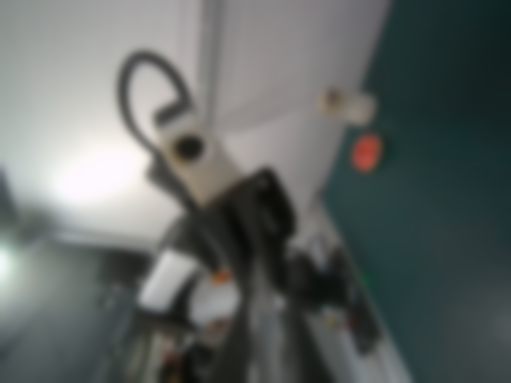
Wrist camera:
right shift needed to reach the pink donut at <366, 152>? Yes
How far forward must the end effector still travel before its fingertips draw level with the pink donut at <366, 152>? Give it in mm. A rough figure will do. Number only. 340
